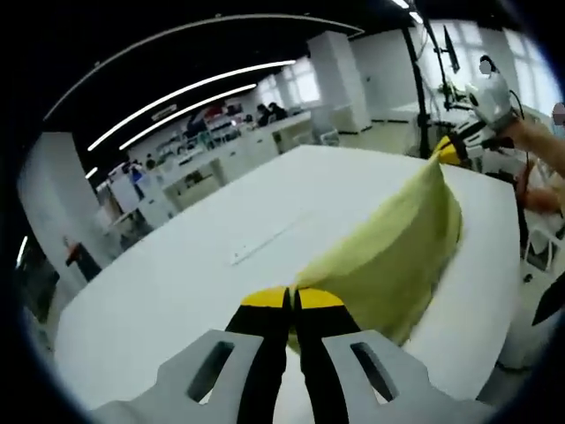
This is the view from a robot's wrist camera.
What's the depth to point (x=129, y=217)?
Answer:
Somewhere near 2.32 meters.
Depth to point (x=185, y=170), please.
Answer:
Its depth is about 2.02 meters.
How far into the scene is point (x=231, y=345), counting from the camera?
Answer:
Roughly 0.05 meters from the viewpoint.
Range to point (x=199, y=332)?
Answer:
Roughly 0.28 meters from the viewpoint.
Quick one: depth of point (x=330, y=66)?
Answer:
The depth is 3.38 meters.
Of point (x=239, y=146) and point (x=195, y=81), which has the smaller depth?
Answer:
That would be point (x=239, y=146).
If you stretched a string from point (x=195, y=81) straight to point (x=129, y=217), how long would it be?
Answer:
I get 3.87 meters.
